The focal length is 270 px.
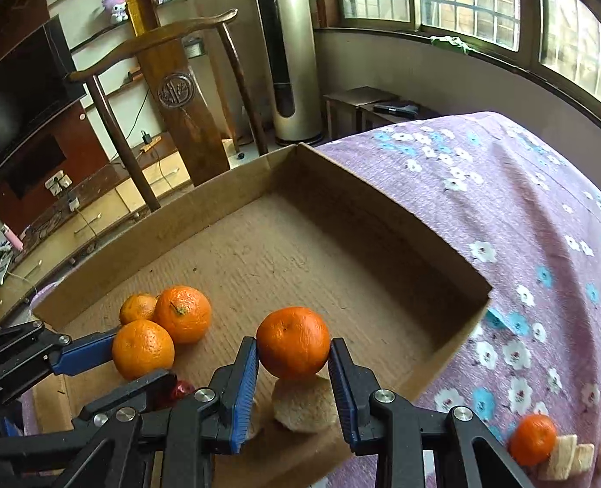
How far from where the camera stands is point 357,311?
0.549 ft

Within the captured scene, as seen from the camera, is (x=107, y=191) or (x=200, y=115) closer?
(x=200, y=115)

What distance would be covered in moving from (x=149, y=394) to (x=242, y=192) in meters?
0.182

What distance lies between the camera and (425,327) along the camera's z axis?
0.508 ft

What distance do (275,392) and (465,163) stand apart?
33.2 cm

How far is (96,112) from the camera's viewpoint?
1248 millimetres

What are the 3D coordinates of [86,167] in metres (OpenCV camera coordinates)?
(-1.499, -0.605, 1.385)

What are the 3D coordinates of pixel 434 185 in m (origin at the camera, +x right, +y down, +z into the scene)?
(0.143, -0.065, 0.256)

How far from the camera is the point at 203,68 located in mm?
1429

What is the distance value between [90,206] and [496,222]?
179.4cm

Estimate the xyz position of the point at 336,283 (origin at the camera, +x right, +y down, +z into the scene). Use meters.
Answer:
(0.025, 0.027, 0.182)

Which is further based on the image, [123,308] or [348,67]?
[348,67]

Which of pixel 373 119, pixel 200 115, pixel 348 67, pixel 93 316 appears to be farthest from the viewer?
pixel 348 67

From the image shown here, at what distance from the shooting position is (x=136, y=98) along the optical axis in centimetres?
137.5

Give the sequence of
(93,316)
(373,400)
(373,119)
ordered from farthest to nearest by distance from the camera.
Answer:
(373,119) > (93,316) > (373,400)

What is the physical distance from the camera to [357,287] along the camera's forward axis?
0.179 m

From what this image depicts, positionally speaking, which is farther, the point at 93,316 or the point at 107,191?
the point at 107,191

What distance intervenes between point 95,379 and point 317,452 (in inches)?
6.74

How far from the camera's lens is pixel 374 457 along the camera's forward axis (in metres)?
0.109

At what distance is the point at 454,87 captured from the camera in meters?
0.958

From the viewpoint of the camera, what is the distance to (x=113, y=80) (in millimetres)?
1188

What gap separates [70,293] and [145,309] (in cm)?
10.2

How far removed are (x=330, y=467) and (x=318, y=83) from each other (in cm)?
195.3
